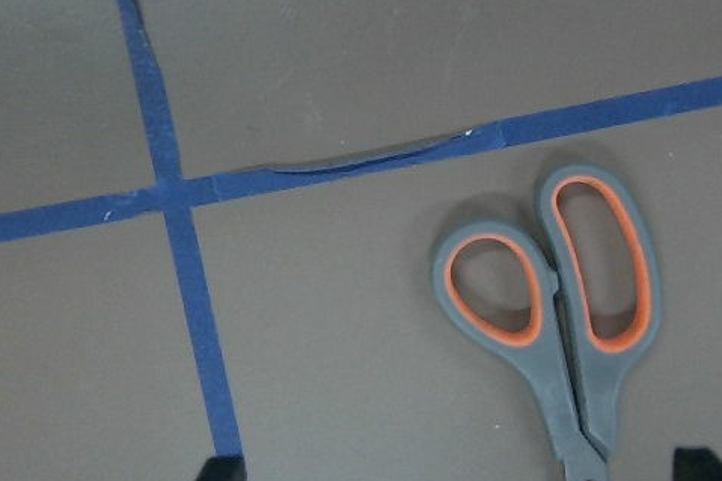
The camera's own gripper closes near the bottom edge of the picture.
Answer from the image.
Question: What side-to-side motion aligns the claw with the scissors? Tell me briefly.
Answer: Best guess: 0.051 m to the right.

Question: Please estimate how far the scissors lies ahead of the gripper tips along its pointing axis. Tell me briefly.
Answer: Something like 0.091 m.

